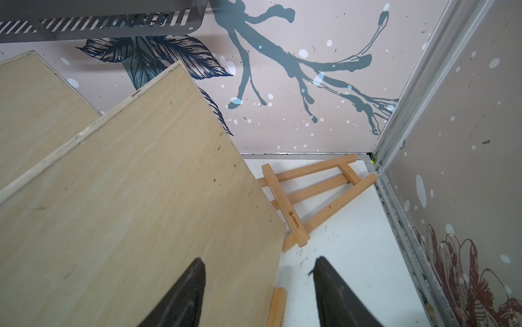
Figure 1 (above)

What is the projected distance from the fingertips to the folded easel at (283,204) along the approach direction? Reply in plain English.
24.4 centimeters forward.
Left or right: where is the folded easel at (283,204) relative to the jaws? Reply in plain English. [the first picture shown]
The folded easel at (283,204)? right.
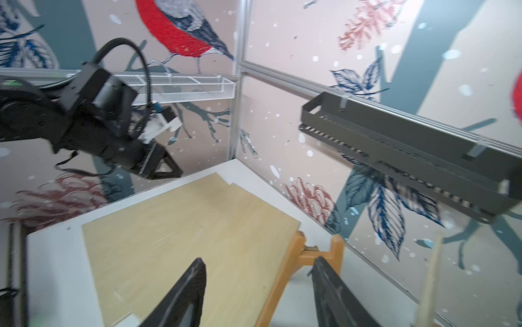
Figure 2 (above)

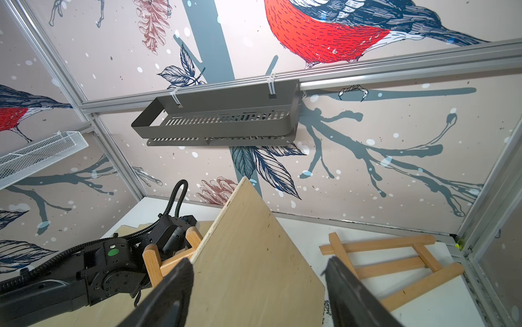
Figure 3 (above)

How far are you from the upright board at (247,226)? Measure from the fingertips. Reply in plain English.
18.0 centimeters, roughly.
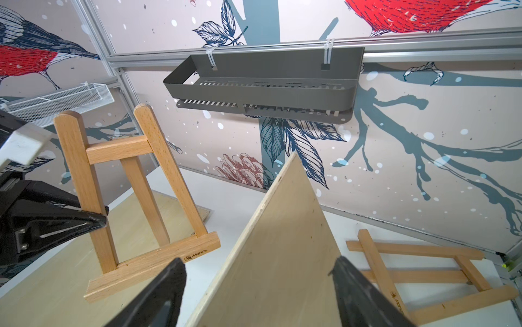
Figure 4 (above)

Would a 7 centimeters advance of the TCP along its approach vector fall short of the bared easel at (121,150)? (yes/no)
Yes.
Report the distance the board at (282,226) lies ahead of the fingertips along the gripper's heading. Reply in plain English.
9.2 centimeters more.
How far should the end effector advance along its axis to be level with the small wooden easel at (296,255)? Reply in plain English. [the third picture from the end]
14.7 centimeters or so.
